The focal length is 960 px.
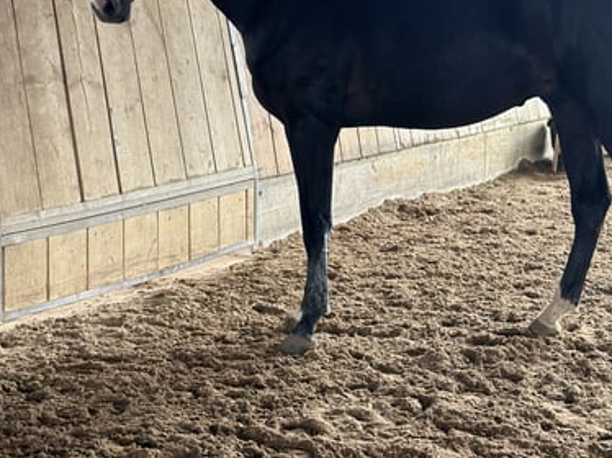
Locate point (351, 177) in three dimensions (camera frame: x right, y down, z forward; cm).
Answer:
(25, -28, 524)

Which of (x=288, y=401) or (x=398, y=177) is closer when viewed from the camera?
(x=288, y=401)

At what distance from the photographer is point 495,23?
10.9ft

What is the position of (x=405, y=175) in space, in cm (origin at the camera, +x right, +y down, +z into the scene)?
(59, -32, 567)

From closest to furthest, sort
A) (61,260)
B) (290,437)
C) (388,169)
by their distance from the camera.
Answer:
(290,437)
(61,260)
(388,169)

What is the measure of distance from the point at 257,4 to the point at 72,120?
2.80 ft

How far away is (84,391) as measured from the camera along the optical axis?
2.90 meters

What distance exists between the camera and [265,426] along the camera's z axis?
2668mm

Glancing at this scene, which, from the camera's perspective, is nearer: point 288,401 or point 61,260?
point 288,401

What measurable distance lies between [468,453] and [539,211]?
318 centimetres

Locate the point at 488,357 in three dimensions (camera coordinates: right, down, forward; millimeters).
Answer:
(604, 421, 3216)

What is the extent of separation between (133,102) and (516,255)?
1910 mm

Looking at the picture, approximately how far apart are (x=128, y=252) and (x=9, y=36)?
98 cm

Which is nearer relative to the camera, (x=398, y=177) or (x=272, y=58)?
(x=272, y=58)

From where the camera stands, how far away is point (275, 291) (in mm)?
3903

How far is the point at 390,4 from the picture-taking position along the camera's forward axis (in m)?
3.36

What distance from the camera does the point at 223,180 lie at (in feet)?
14.3

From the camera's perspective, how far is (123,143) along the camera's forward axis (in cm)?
389

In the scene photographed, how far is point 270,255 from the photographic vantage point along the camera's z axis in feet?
14.6

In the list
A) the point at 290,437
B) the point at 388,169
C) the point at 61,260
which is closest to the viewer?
the point at 290,437

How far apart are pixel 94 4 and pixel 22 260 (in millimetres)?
950

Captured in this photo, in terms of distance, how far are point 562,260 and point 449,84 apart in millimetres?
1415

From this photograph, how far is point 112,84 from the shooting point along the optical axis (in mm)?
3844
